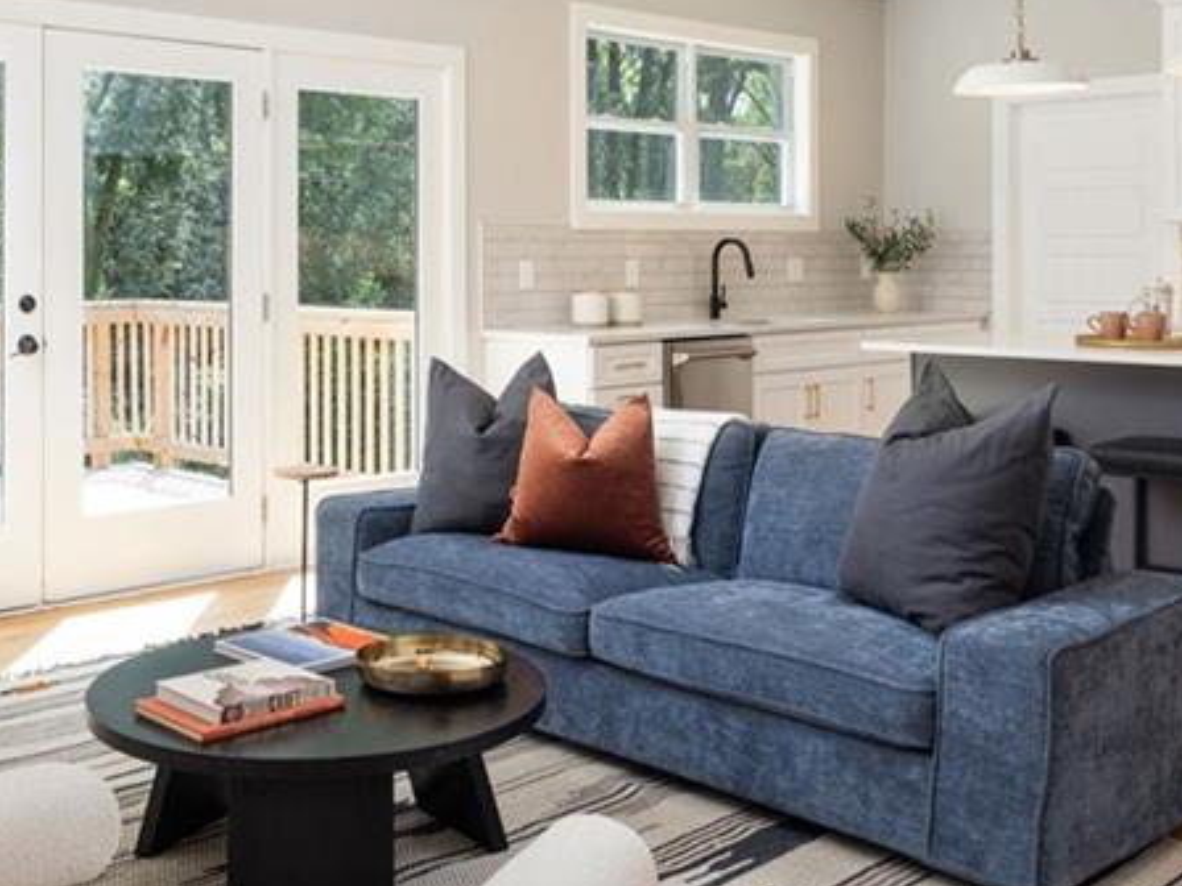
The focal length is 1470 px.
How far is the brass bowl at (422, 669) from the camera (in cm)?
267.4
